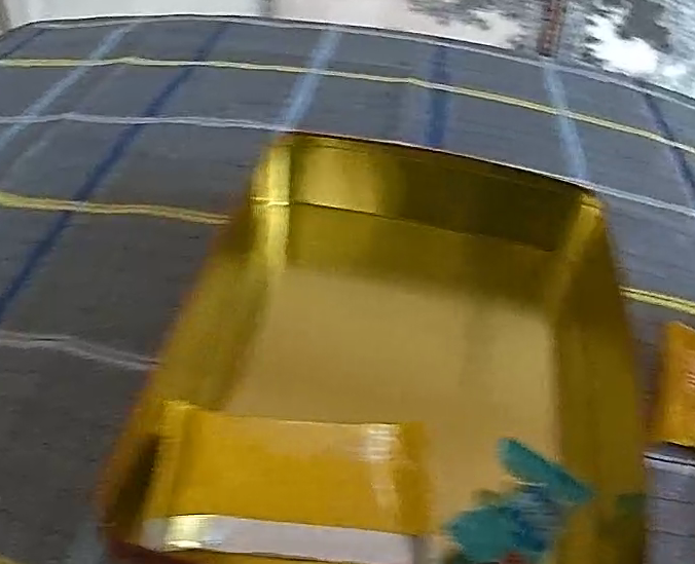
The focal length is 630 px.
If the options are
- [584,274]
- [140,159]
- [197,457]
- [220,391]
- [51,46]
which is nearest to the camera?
[197,457]

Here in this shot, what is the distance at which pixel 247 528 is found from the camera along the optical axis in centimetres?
20.0

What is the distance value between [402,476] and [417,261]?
5.53 inches

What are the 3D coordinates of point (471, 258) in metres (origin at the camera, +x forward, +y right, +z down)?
(0.342, 0.068, -0.014)

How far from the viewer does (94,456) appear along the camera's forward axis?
0.769ft

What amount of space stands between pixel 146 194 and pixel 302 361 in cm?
16.0

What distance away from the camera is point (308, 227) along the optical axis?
13.68 inches

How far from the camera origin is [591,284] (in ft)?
1.010

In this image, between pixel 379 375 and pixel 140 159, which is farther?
pixel 140 159

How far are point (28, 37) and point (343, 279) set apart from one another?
1.642 ft

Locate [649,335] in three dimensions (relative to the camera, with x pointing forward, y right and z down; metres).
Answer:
(0.317, 0.165, 0.022)

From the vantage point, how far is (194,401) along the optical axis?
247mm

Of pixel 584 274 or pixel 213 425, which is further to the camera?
pixel 584 274

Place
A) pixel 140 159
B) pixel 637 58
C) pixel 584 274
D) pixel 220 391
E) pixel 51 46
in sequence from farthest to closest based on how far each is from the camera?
pixel 637 58, pixel 51 46, pixel 140 159, pixel 584 274, pixel 220 391

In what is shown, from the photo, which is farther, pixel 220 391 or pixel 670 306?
pixel 670 306

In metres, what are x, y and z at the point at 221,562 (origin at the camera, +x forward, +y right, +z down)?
(0.193, -0.040, 0.093)

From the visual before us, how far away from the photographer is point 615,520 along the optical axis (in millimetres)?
210

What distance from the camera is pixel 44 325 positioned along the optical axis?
28.5 centimetres

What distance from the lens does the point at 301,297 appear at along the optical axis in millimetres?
311

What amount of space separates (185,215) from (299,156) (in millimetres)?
75

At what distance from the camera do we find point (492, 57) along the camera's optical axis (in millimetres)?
577

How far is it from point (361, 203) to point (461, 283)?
7.2 cm

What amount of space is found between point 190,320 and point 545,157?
309 mm
